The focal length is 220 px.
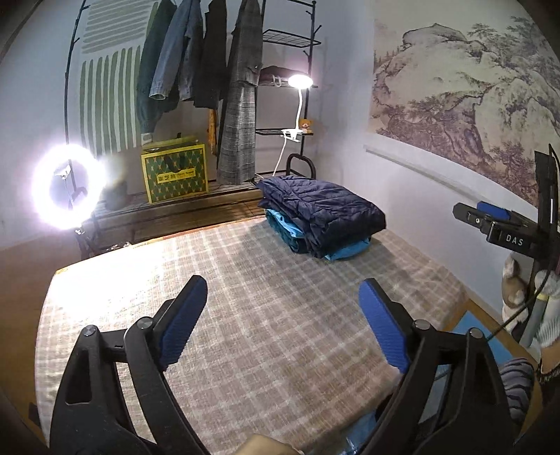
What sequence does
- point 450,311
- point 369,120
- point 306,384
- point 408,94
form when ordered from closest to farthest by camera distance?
1. point 306,384
2. point 450,311
3. point 408,94
4. point 369,120

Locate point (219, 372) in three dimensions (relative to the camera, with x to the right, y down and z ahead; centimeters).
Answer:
(-11.4, 27.4, 31.1)

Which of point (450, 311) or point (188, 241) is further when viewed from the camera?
point (188, 241)

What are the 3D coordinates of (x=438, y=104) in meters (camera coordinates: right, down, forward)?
(0.813, -0.610, 0.777)

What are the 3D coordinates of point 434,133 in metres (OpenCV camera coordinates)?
(0.804, -0.467, 0.859)

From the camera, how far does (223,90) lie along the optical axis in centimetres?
77.4

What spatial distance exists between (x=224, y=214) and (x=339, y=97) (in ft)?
4.139

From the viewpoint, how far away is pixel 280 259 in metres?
0.610

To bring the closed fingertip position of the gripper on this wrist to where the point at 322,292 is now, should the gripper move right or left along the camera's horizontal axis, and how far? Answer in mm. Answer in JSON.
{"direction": "right", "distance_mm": 102}

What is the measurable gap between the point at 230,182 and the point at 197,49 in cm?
64.0

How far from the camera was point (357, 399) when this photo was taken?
0.264 meters

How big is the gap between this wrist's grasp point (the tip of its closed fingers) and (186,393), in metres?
0.338

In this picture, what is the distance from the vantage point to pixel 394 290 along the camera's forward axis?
0.513 metres

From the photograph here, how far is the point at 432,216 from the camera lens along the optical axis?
0.987 metres

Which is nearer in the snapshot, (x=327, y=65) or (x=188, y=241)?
(x=188, y=241)

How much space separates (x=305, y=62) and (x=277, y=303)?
1.720 meters

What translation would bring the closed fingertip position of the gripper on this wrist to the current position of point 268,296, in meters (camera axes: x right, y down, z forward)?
(-0.032, 0.143, 0.362)

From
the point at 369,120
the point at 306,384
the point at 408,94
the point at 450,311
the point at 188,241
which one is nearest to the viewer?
the point at 306,384

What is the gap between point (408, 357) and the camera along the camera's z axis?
61 millimetres

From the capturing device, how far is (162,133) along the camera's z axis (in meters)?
1.050

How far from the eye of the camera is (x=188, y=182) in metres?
1.037

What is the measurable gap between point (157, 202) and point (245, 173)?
494mm

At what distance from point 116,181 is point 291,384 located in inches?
50.39

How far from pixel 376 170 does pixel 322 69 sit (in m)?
1.044

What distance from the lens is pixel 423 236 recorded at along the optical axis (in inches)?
41.76

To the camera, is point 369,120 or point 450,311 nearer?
point 450,311

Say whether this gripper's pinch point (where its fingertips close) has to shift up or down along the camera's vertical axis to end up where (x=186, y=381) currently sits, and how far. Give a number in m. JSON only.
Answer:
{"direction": "down", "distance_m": 0.253}
